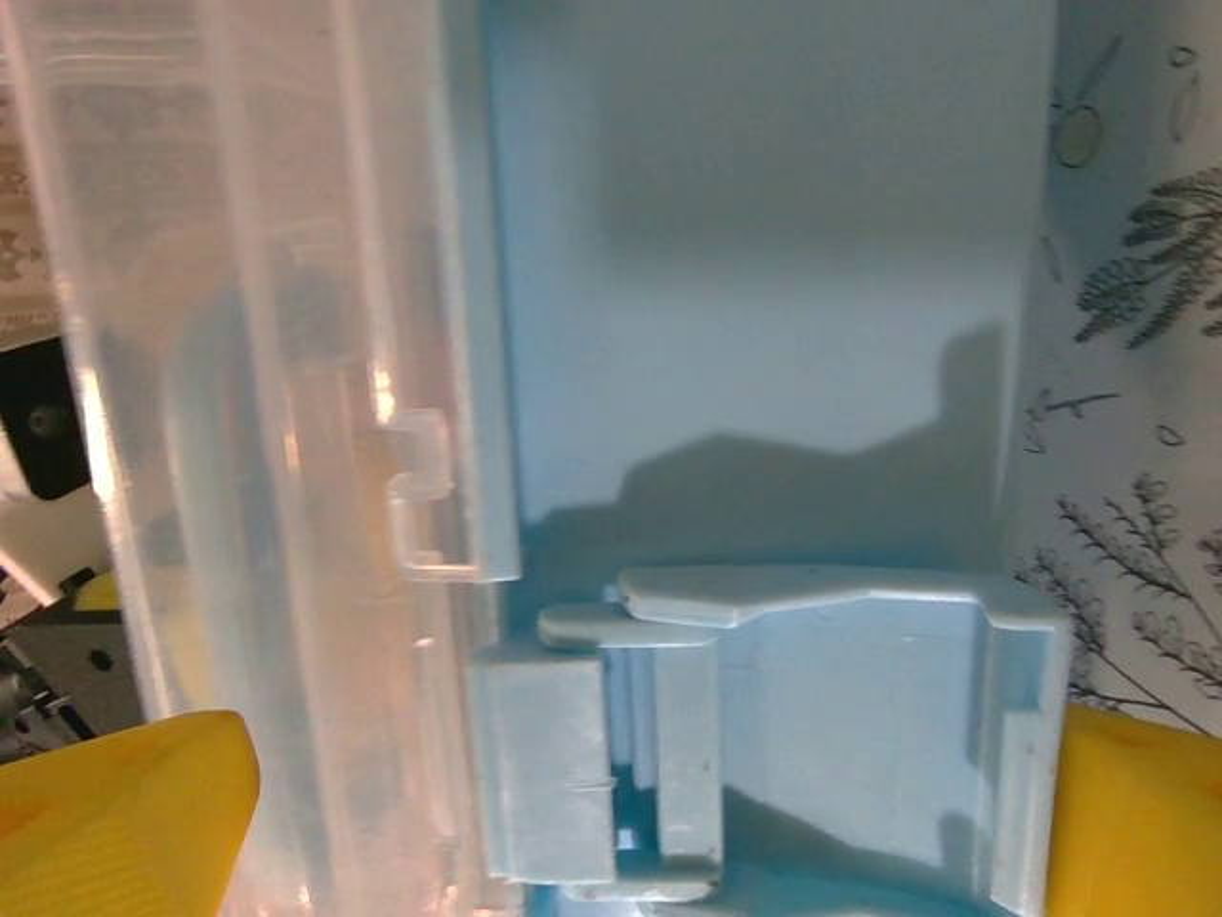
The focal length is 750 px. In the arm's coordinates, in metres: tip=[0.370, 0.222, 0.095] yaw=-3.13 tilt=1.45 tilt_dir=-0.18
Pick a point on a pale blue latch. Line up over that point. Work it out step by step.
Pale blue latch: at (745, 740)
Where the gripper would land: (1194, 685)
Gap right in the picture ≈ 0.011 m, after correcting for the viewing angle (in raw pixels, the point is left of the landing spot)
Gap up in the picture ≈ 0.007 m, after correcting for the viewing angle (in raw pixels, the point is below the landing spot)
Picture right, in the arm's axes = (cos(yaw), sin(yaw)) = (cos(-3.13), sin(-3.13)) = (-1.000, -0.012)
Picture up, in the arm's axes = (-sin(yaw), cos(yaw)) = (0.012, -1.000)
Move = gap right * picture right + gap up * picture up = 0.011 * (-1.000, -0.012) + 0.007 * (0.012, -1.000) = (-0.011, -0.007) m
Target = tip + move = (0.370, 0.222) + (-0.011, -0.007) = (0.359, 0.215) m
Length of the move = sqrt((-0.011)^2 + (-0.007)^2) = 0.013 m
Already lined up (within 0.02 m)? 0.013 < 0.02, so yes
